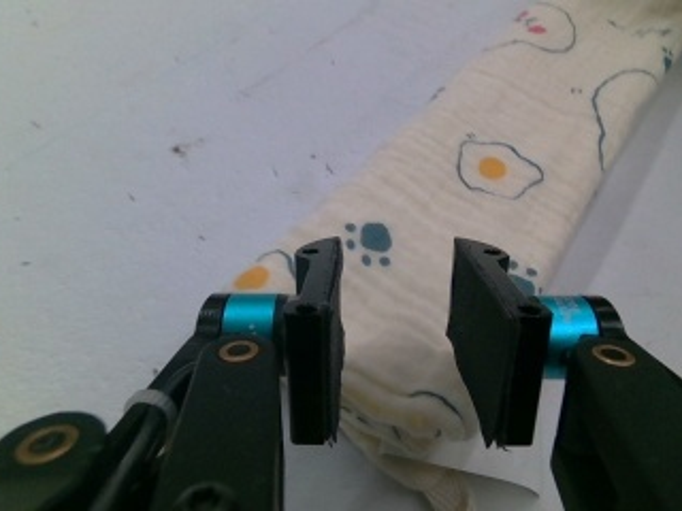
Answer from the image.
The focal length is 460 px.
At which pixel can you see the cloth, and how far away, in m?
(476, 179), 0.157 m

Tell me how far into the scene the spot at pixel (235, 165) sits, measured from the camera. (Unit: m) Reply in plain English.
The camera is 0.179 m from the spot at pixel (235, 165).

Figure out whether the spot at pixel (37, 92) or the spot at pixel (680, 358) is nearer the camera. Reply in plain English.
I'd say the spot at pixel (680, 358).

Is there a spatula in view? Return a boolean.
false

